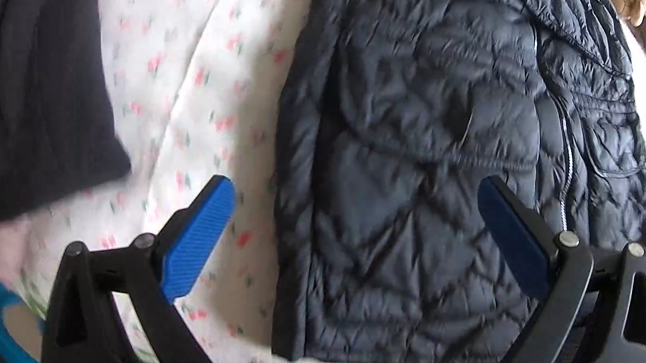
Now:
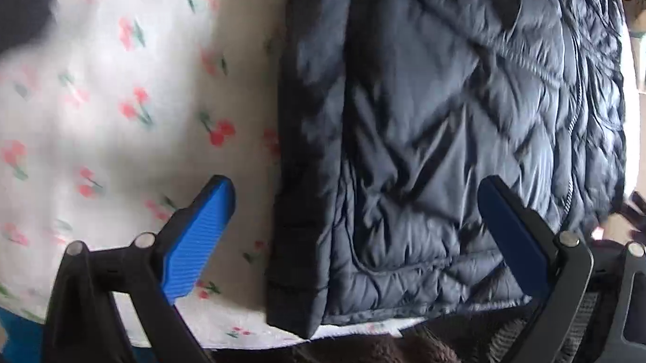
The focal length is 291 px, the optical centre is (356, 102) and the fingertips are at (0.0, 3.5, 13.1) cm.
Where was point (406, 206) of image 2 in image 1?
[365, 283]
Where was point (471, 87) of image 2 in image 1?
[419, 196]
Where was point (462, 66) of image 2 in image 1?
[406, 186]
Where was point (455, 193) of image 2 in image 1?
[404, 277]
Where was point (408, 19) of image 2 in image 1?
[356, 161]
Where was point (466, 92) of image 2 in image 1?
[413, 202]
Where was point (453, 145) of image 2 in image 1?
[396, 244]
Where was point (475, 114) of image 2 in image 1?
[422, 216]
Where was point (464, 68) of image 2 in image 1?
[408, 186]
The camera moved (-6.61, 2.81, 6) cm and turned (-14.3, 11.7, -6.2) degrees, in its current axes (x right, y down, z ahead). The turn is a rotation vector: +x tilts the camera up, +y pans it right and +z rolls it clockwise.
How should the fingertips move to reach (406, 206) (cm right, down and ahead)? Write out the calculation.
Match in image 1: (365, 283)
Lens distortion: significant, but it mostly cancels in the depth
With the camera's turn undone = (365, 283) rotated by (14.3, -11.7, 6.2) degrees = (293, 193)
Disparity in x = 293 - 406 = -113 px
Pixels from centre = 293 - 356 = -63 px
Depth = (focal length × move right - pixels from centre × move ahead) / disparity = (291 × (-6.61) - (-63) × 6) / (-113) = (-1923.51 - (-378)) / (-113) = -1545.51 / (-113) = 13.7 cm
Right of the camera ≈ 2.5 cm
Down from the camera ≈ 5.2 cm
From the fingertips = (right, down, depth) - fingertips = (2.5, 5.2, 13.7) - (0.0, 3.5, 13.1) = (2.5, 1.7, 0.6) cm
Between the fingers? maybe
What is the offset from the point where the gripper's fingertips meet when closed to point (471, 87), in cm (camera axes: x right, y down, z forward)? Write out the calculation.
Match in image 1: (419, 196)
Lens distortion: small
With the camera's turn undone = (419, 196) rotated by (14.3, -11.7, 6.2) degrees = (351, 122)
Disparity in x = 351 - 471 = -120 px
Pixels from centre = 351 - 356 = -5 px
Depth = (focal length × move right - pixels from centre × move ahead) / disparity = (291 × (-6.61) - (-5) × 6) / (-120) = (-1923.51 - (-30)) / (-120) = -1893.51 / (-120) = 15.8 cm
Right of the camera ≈ 6.6 cm
Down from the camera ≈ -0.9 cm
From the fingertips = (right, down, depth) - fingertips = (6.6, -0.9, 15.8) - (0.0, 3.5, 13.1) = (6.6, -4.4, 2.7) cm
Between the fingers? no
